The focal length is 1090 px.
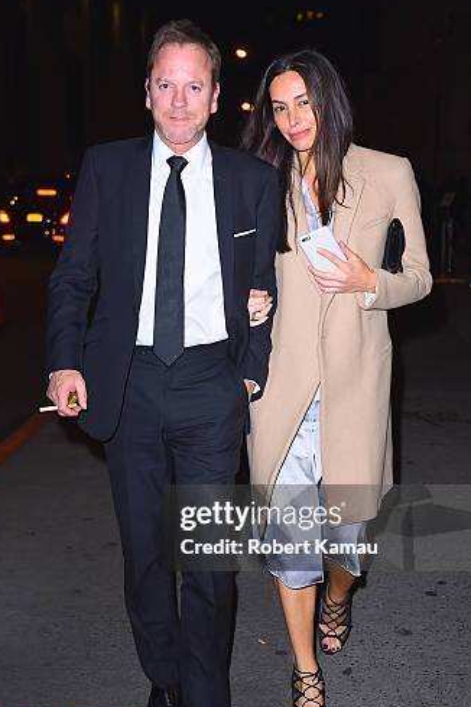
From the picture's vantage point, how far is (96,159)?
3.19 metres

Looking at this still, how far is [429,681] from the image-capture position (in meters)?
3.92

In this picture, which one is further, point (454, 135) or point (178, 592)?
point (454, 135)

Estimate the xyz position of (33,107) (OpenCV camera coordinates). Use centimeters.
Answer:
(-826, -1006, 4482)

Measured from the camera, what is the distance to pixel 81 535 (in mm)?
5616

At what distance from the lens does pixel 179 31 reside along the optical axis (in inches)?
121

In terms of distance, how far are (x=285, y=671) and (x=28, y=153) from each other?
42.2 m

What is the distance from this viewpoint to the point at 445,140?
38098mm

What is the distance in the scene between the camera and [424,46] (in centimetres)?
4284

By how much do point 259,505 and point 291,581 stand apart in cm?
28

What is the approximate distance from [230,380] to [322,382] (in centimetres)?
39

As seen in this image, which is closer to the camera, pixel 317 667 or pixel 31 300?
pixel 317 667

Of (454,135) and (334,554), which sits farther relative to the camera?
(454,135)

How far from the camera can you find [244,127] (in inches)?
143

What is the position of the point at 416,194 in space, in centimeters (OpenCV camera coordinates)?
(59, -52, 355)

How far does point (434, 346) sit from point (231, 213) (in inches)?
364

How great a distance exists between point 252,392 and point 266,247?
442mm

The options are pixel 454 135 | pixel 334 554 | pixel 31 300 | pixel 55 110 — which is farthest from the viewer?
pixel 55 110

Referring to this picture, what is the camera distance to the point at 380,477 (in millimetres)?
3692

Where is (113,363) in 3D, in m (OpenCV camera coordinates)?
(-0.35, 0.03, 3.13)

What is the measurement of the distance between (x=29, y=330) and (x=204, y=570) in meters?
10.4

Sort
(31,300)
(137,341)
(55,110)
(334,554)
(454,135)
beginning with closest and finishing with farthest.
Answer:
1. (137,341)
2. (334,554)
3. (31,300)
4. (454,135)
5. (55,110)

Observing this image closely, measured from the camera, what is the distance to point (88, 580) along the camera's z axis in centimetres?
497
